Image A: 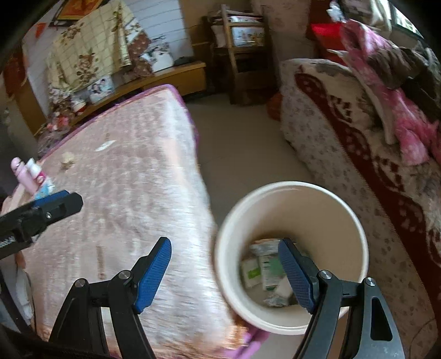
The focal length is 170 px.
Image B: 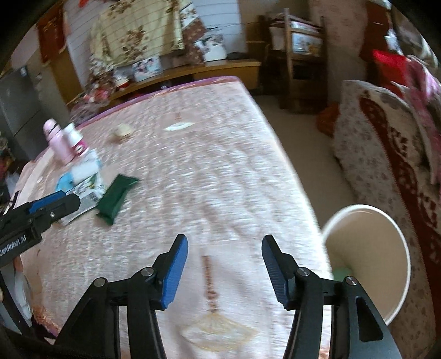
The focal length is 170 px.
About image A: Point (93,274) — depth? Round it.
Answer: 16 centimeters
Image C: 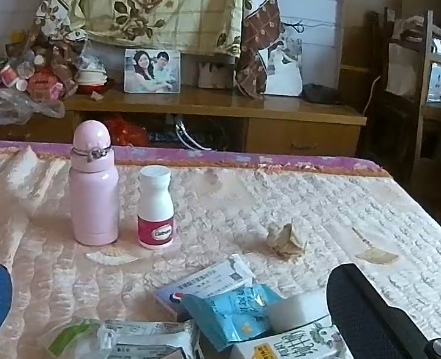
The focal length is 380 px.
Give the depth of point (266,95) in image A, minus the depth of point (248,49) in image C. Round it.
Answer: -32 centimeters
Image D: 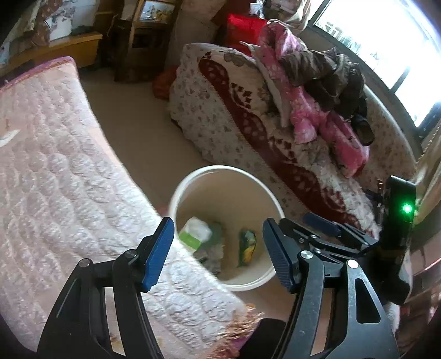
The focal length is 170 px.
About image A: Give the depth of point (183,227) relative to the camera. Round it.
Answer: 19 centimeters
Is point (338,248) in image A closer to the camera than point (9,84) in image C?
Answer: yes
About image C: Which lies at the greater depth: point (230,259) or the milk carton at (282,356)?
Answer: point (230,259)
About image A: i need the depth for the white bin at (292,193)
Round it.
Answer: 31 centimeters
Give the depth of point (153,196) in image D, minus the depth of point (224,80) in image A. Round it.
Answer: -65 centimeters
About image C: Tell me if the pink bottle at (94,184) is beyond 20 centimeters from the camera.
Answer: yes
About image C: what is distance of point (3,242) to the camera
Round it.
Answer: 46 centimeters
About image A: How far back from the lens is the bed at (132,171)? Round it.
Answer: 27 centimeters
